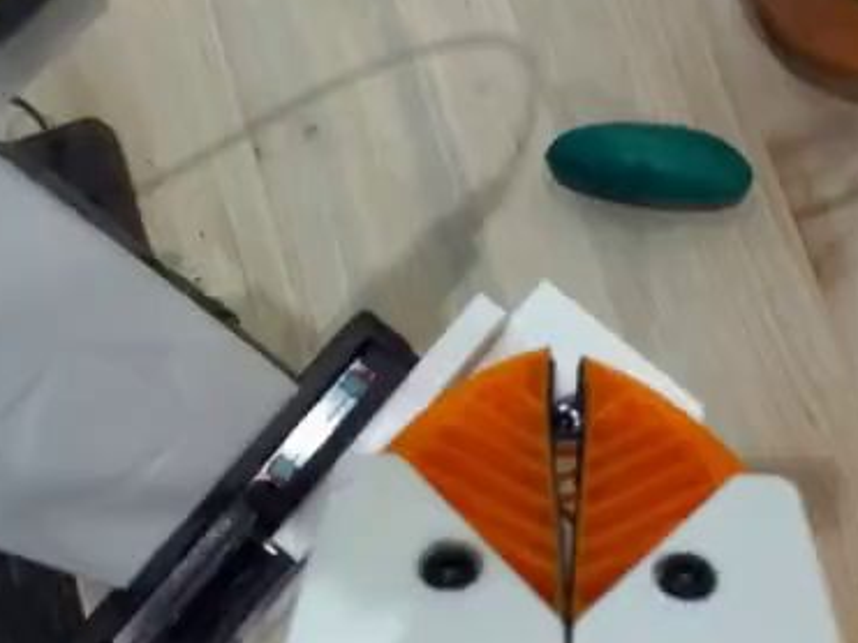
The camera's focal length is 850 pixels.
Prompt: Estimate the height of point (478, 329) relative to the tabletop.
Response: 19.7 centimetres

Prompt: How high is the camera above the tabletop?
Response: 39.1 centimetres

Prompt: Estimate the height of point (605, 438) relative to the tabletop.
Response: 27.2 centimetres

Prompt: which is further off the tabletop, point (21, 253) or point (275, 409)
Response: point (21, 253)

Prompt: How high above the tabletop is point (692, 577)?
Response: 29.3 centimetres

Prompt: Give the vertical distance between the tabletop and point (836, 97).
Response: 0.0 centimetres

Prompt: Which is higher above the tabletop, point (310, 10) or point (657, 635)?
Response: point (657, 635)

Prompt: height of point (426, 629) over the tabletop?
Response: 30.3 centimetres

